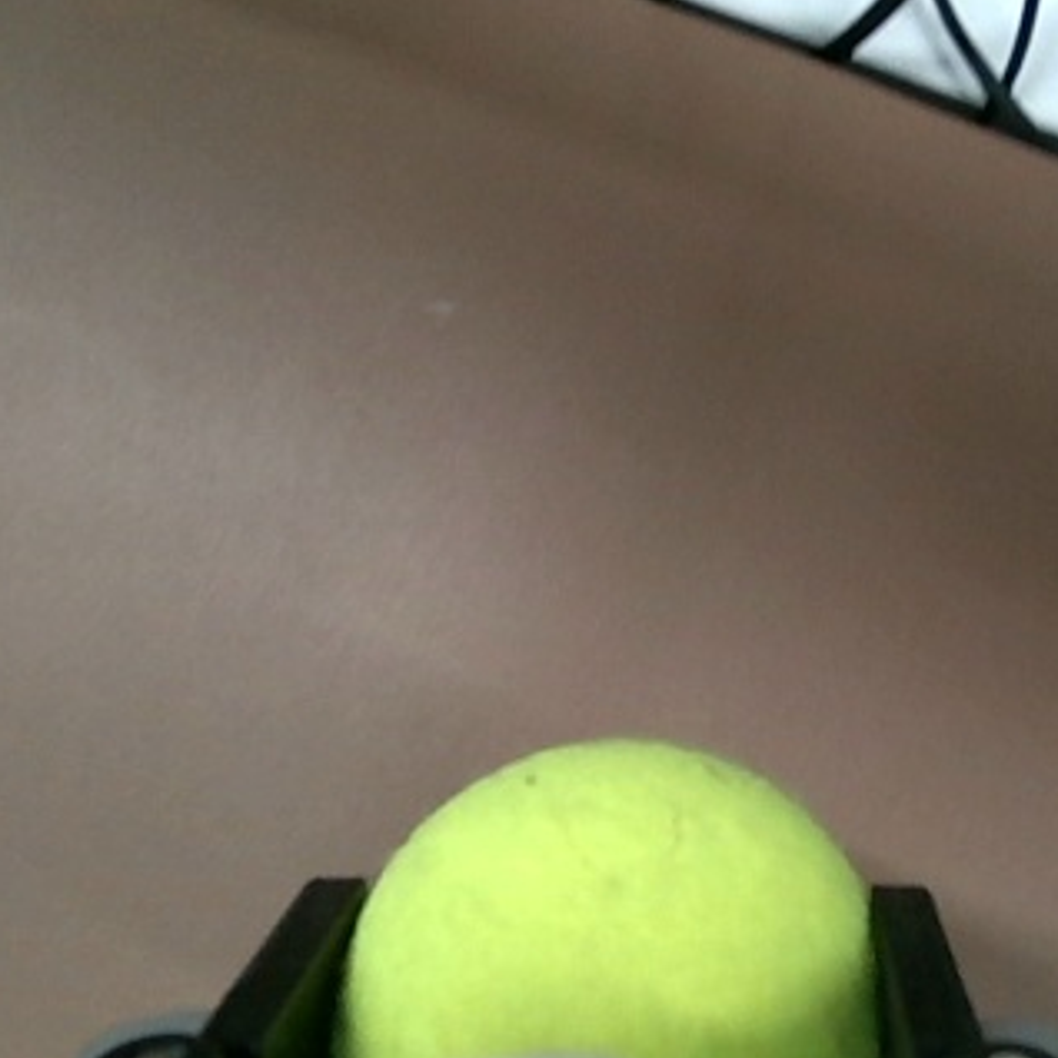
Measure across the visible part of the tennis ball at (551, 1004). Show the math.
Real span: about 5.5 cm
Endpoints: (344, 1004), (873, 1004)
Span in the image = 873 - 344 = 529 px
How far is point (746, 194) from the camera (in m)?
0.274
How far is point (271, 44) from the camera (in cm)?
28.6
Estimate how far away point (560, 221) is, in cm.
27.4
